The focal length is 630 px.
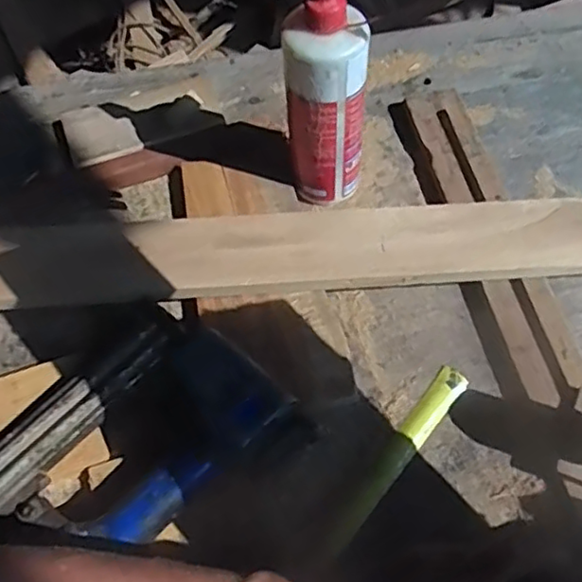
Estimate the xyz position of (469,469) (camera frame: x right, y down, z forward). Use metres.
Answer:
(0.137, 0.136, 0.479)

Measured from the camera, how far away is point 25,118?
2.132ft

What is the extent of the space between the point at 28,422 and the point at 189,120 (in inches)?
12.87

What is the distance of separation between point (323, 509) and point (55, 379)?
229mm

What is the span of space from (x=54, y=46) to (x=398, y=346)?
1497 millimetres

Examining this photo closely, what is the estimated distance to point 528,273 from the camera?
0.521 metres

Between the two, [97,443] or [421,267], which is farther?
[421,267]

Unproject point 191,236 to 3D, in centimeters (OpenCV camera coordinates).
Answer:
(-8.4, -4.7, 54.5)

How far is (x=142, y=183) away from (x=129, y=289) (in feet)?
0.483

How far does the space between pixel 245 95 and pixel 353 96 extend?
0.709ft

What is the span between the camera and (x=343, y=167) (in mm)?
552

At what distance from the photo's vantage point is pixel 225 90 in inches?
26.58

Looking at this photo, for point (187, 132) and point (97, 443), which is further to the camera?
point (187, 132)

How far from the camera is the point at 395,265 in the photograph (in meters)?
0.538

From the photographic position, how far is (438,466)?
483 mm

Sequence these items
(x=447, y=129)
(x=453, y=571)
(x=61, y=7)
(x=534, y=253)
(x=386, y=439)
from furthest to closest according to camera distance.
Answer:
(x=61, y=7) > (x=447, y=129) > (x=534, y=253) > (x=386, y=439) > (x=453, y=571)

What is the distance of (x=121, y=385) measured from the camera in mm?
478

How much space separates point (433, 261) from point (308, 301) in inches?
4.48

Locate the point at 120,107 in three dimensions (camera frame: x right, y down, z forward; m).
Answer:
(-0.172, -0.186, 0.650)

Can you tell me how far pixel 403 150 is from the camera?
2.065 ft

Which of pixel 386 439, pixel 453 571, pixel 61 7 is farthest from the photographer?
pixel 61 7

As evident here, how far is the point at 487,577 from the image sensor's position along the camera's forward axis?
410mm

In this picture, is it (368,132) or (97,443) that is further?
(368,132)
